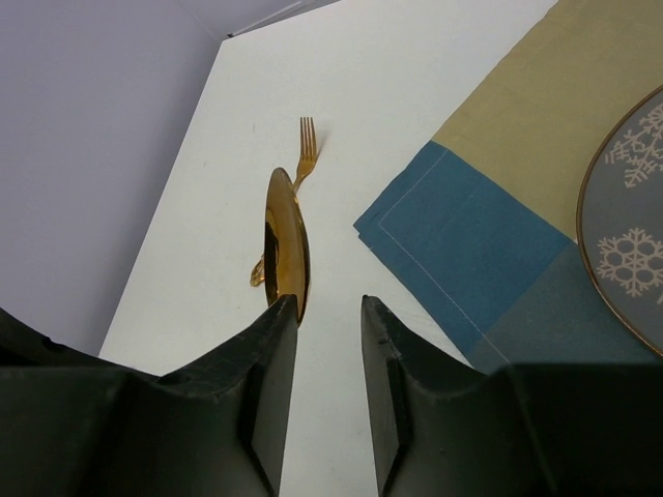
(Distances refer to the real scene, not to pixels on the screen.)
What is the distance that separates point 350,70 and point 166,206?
36.8 centimetres

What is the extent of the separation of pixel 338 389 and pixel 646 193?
27.0 centimetres

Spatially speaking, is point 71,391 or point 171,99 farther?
point 171,99

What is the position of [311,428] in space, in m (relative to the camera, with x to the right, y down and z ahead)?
(-0.015, 0.161, 0.361)

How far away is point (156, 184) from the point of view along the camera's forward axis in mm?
721

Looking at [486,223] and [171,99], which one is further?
[171,99]

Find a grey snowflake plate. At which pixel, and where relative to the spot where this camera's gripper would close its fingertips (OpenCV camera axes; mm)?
(632, 238), offset (189, -26, 101)

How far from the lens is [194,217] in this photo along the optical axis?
59.7 centimetres

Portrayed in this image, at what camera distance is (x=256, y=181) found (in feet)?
1.735

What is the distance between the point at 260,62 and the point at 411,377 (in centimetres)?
64.3

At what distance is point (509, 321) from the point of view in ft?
0.940

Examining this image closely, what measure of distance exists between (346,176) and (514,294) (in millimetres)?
212

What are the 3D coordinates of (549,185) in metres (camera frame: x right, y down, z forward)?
(0.163, -0.045, 0.298)

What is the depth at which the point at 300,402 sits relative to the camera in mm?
377

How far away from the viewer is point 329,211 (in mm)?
432

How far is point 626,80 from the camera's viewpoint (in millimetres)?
288

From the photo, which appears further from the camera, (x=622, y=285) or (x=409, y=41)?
(x=409, y=41)

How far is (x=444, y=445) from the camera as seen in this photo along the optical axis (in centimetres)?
4.8
